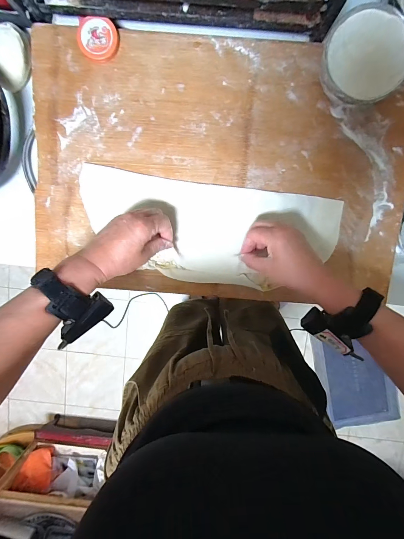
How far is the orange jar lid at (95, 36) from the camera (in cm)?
39.8
